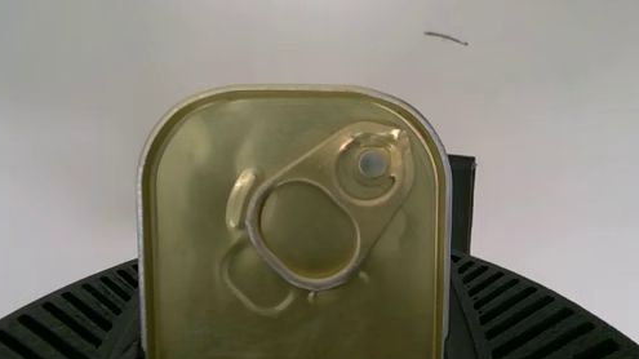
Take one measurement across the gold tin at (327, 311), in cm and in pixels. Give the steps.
Actual size ≈ 5.5 cm
Edge pixels: (143, 311), (444, 311)
Apparent size = 444 - 143 = 301 px
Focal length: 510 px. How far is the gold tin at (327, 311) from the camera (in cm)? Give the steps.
Distance from the camera = focal length × actual size / apparent size = 510 × 5.5 / 301 = 9.3 cm
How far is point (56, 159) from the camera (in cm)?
21.2
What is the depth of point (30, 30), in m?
0.21
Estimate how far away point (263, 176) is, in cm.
9.0
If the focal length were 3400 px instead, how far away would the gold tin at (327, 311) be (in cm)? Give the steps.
Distance from the camera = focal length × actual size / apparent size = 3400 × 5.5 / 301 = 62.1 cm
